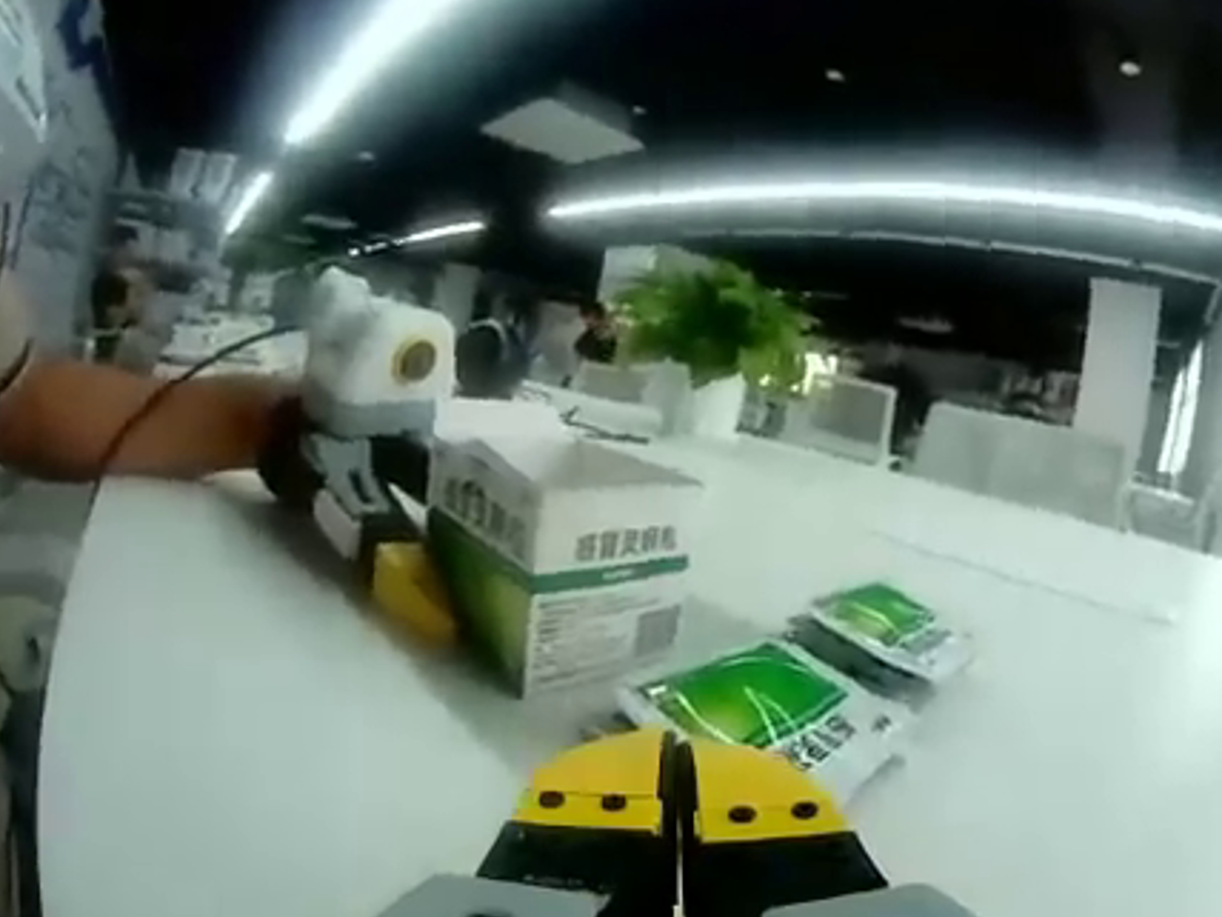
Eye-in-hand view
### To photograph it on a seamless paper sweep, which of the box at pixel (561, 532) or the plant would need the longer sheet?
the plant

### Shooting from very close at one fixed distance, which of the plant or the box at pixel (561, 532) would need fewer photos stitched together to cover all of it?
the box

